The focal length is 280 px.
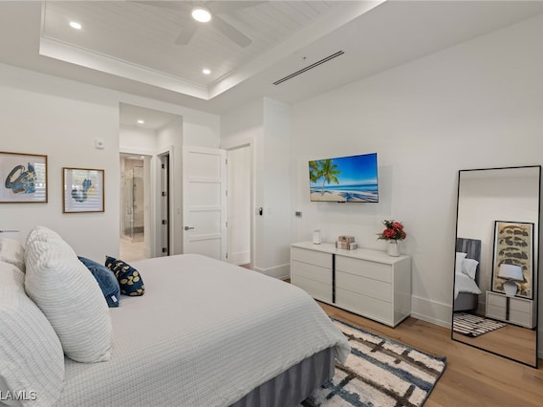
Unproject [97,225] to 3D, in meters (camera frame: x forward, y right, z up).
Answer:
(3.67, -2.28, -0.29)

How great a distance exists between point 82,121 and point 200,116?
171cm

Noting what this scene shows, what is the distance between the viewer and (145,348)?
1151 mm

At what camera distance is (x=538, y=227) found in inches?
86.5

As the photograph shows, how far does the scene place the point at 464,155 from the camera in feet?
8.57

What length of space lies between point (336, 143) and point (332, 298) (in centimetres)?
200

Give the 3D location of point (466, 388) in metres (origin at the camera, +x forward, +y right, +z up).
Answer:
(1.84, 1.31, -1.25)

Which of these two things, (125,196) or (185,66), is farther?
(125,196)

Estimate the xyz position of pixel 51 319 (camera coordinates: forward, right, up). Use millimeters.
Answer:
(1027, -808, -426)

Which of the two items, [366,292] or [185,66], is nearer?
[366,292]

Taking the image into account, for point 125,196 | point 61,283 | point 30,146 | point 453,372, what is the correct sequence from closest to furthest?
1. point 61,283
2. point 453,372
3. point 30,146
4. point 125,196

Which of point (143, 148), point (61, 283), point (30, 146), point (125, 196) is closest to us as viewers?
point (61, 283)

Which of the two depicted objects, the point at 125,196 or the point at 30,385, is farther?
the point at 125,196

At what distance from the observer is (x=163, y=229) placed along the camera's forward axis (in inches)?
219

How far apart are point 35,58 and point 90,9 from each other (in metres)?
1.05

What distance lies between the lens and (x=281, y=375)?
150cm

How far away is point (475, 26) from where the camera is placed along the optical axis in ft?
7.77

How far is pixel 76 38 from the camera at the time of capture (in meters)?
2.91

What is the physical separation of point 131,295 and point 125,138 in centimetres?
440

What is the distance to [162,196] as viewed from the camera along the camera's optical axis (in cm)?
557

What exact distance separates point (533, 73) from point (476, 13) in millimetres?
687

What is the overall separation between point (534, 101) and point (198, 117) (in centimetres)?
423

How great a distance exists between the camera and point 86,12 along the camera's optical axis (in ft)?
8.22
